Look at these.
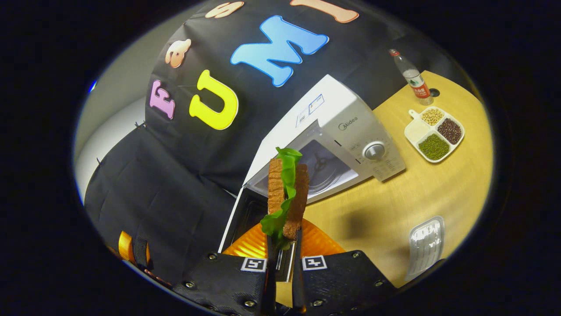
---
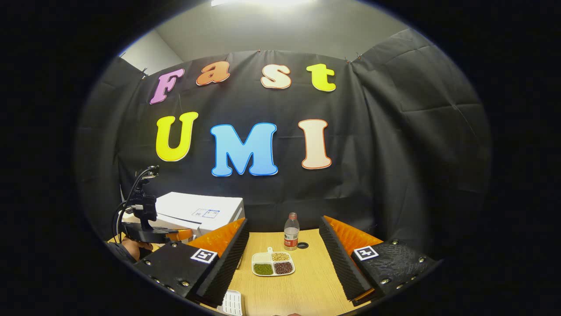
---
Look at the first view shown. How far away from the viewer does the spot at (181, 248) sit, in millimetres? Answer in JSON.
{"result_mm": 748}

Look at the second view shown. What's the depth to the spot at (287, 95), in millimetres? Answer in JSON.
{"result_mm": 683}

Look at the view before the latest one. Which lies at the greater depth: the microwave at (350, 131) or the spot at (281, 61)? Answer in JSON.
{"result": "spot at (281, 61)"}

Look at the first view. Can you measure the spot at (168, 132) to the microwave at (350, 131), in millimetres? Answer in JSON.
{"result_mm": 1106}

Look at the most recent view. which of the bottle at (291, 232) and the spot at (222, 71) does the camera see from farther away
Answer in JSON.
{"result": "spot at (222, 71)"}

